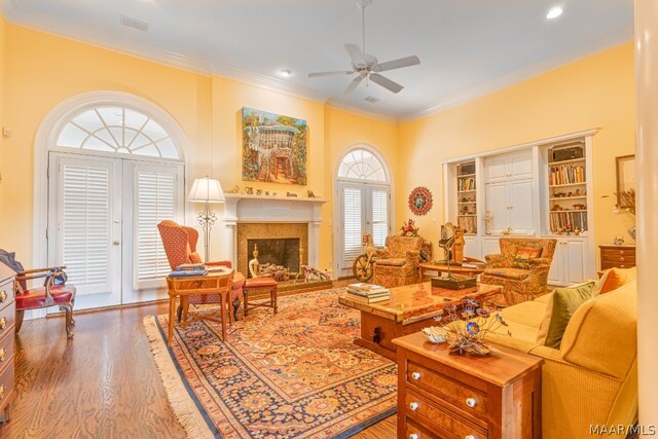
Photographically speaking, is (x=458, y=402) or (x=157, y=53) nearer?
(x=458, y=402)

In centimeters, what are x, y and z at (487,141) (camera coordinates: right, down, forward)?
(317, -156, 606)

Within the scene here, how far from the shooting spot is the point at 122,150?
4477 mm

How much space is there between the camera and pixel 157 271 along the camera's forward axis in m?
4.63

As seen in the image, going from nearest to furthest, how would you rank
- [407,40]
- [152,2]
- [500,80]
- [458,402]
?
1. [458,402]
2. [152,2]
3. [407,40]
4. [500,80]

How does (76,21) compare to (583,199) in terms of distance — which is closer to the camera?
(76,21)

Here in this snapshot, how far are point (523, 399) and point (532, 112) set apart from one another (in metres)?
5.69

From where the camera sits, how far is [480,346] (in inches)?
53.9

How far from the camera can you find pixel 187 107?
4.98 metres

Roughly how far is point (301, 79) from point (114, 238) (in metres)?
4.07

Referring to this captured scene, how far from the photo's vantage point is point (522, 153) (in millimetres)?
5684

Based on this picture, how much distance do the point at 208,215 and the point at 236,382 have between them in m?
3.35

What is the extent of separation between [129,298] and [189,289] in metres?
2.23

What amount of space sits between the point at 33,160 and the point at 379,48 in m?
4.98

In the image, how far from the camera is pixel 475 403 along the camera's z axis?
4.02 ft

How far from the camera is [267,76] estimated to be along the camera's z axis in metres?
5.52

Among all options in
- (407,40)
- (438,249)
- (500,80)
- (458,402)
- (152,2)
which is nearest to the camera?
(458,402)

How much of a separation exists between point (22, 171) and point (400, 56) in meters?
5.51

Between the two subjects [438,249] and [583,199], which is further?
[438,249]

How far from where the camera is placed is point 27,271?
3092 millimetres

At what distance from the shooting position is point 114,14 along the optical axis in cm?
390

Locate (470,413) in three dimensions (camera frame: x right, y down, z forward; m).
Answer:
(0.58, 0.79, 1.24)

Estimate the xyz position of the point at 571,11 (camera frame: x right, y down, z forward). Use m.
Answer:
(3.11, -2.67, 3.90)
